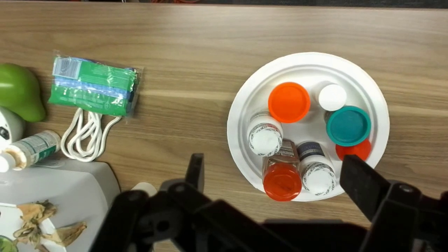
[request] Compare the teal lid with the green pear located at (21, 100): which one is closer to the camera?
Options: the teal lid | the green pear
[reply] the teal lid
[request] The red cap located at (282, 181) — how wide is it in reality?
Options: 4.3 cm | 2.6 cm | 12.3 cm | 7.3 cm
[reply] 4.3 cm
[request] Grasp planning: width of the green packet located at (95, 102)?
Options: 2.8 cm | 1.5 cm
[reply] 2.8 cm
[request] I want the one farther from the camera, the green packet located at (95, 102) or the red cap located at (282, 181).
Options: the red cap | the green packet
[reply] the green packet
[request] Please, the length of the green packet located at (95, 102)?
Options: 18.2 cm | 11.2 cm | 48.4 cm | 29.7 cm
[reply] 11.2 cm
